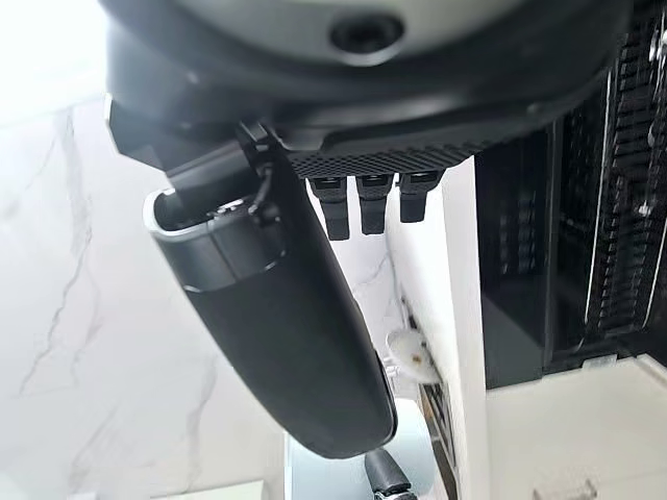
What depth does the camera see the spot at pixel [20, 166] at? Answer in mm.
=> about 755 mm
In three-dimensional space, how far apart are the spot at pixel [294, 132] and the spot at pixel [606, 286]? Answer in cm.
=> about 54.9 cm
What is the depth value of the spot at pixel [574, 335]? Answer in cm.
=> about 46.7 cm
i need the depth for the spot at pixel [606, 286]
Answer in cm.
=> about 43.7 cm
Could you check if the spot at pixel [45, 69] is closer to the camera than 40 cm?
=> no
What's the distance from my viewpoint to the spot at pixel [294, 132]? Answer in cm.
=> about 5.3 cm
